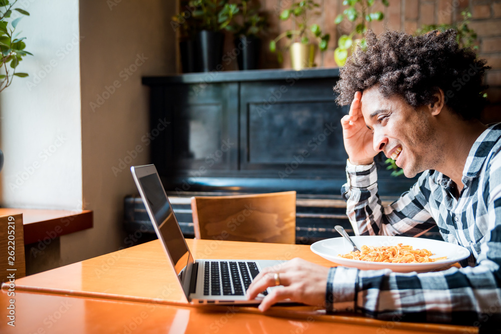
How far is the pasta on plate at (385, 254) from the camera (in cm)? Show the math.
Edge pixels: (338, 256), (446, 256)
Real size ≈ 27.2 cm
Apparent size = 446 − 338 = 108 px
Focal length ≈ 400 px
Depth = focal length × real size / apparent size = 400 × 27.2 / 108 = 100.7 cm
